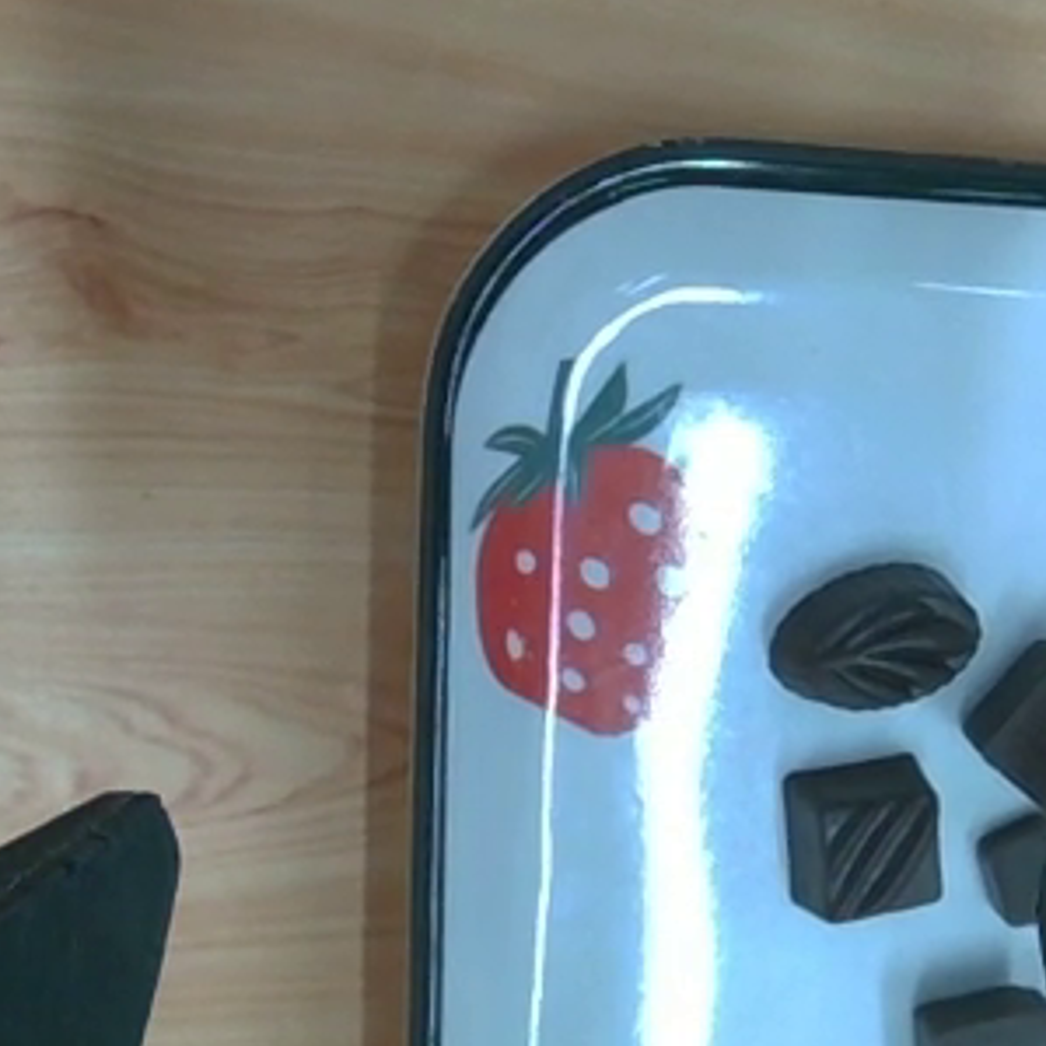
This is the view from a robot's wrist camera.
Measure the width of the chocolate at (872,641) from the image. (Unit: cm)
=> 2.5 cm
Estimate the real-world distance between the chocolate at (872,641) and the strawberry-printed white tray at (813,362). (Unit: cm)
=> 4.9 cm
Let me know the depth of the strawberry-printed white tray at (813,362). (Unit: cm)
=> 25.9 cm
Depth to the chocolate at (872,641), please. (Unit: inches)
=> 10.3 in
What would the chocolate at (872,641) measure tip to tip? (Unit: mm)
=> 36 mm
